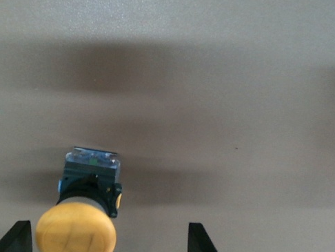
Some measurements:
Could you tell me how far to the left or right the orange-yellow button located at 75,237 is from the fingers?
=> Left: 15 mm
